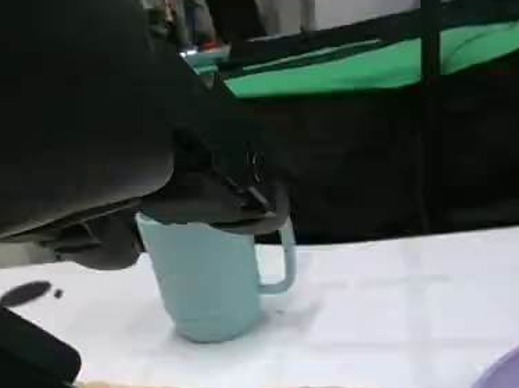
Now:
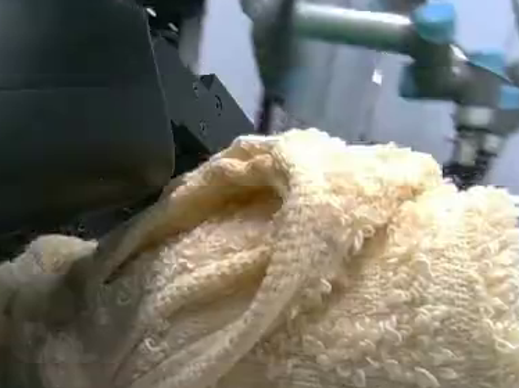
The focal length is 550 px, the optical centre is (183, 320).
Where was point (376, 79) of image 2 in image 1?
out of view
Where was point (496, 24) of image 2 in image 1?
out of view
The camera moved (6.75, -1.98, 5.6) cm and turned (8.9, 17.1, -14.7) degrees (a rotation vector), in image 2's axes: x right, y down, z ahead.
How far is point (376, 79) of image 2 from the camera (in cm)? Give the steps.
In image 1: out of view, so can't triangulate
Depth by eye ≈ 171.4 cm
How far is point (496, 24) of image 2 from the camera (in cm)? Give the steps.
In image 1: out of view, so can't triangulate
Depth by eye ≈ 149.4 cm
